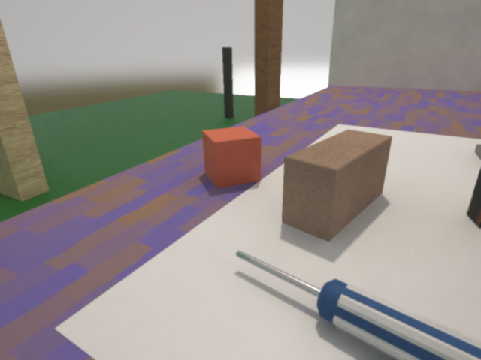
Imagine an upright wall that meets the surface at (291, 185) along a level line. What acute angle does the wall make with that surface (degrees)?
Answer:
0
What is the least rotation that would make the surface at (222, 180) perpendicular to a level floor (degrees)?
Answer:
0
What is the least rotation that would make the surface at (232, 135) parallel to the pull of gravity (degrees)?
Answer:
90
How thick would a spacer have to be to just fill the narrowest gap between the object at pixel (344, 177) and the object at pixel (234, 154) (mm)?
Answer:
61
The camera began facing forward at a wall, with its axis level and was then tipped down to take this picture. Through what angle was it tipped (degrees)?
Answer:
23
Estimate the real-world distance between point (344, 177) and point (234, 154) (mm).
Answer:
114
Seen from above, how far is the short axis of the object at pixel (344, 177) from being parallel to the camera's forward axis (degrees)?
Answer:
48
